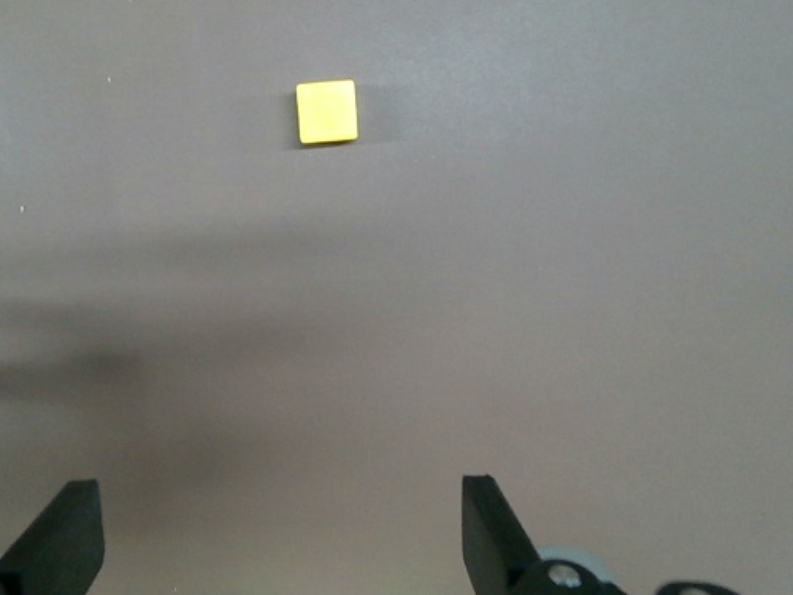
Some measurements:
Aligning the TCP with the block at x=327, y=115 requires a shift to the right.
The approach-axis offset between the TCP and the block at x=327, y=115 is 38.8 cm.
